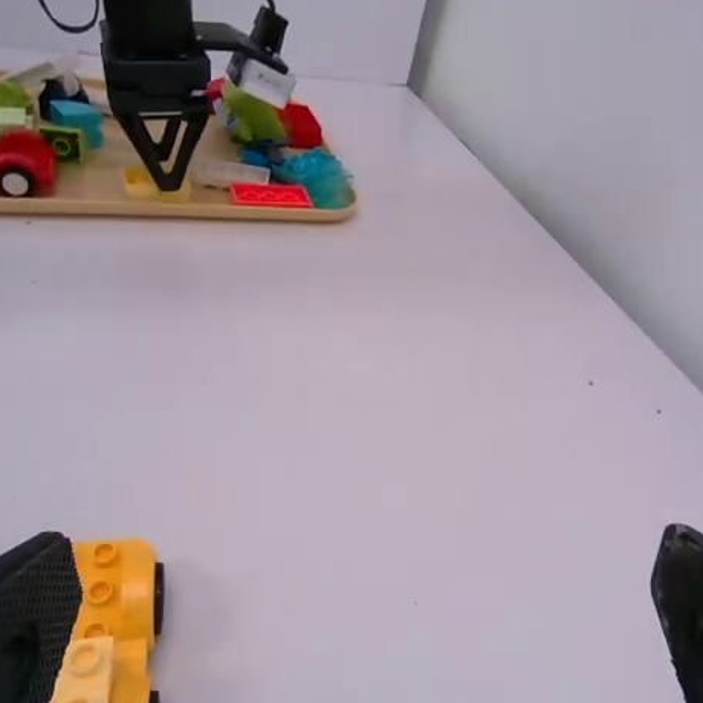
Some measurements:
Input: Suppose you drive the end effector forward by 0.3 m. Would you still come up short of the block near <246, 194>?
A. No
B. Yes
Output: B
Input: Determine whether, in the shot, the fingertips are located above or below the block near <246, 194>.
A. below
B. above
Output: A
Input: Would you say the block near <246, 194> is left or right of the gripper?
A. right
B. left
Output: B
